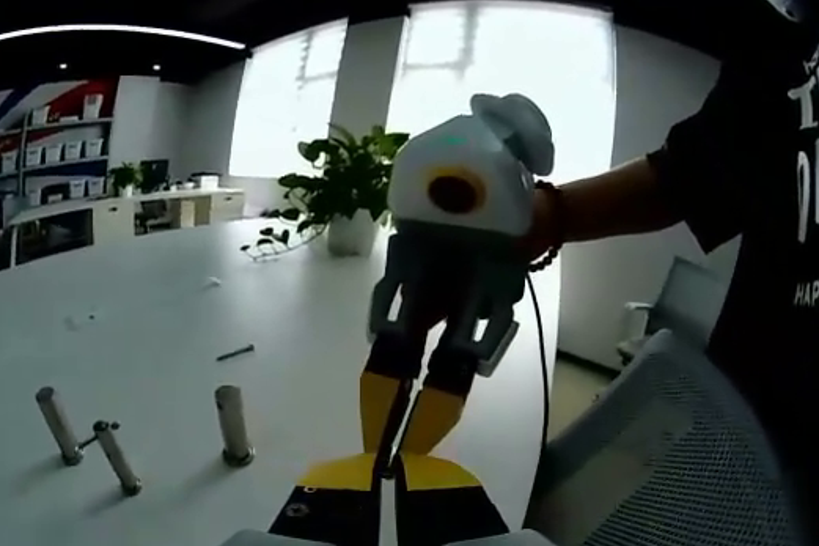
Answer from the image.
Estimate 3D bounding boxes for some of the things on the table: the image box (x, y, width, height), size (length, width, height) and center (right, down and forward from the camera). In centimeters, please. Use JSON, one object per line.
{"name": "metal cylinder", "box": [215, 386, 40, 81], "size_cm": [2.3, 1.4, 6.6], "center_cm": [-12.5, 11.1, 19.5]}

